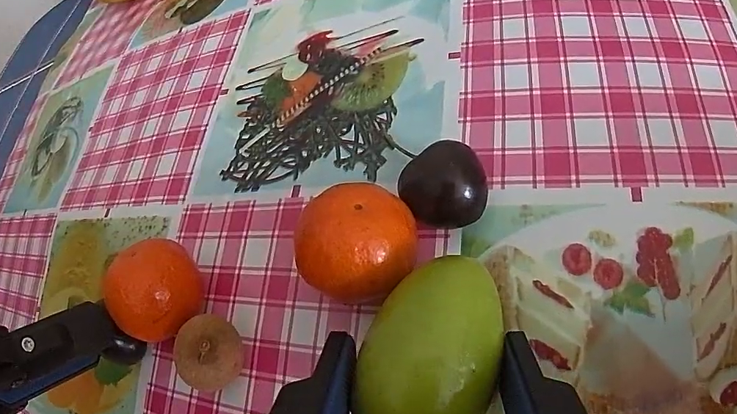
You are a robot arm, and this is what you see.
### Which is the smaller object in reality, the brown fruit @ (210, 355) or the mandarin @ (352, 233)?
The brown fruit

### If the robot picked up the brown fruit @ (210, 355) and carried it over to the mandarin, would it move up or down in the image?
Up

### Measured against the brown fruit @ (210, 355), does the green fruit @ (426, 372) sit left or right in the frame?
Right

